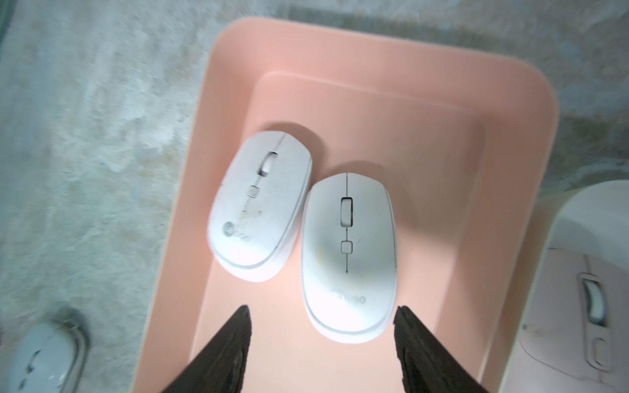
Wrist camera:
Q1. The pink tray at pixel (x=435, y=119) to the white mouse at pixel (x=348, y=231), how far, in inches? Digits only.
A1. 3.6

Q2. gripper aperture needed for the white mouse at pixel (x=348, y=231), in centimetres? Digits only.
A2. 5.5

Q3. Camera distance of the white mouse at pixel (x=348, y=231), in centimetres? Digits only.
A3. 13.1

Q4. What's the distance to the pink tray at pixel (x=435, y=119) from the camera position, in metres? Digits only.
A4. 0.148

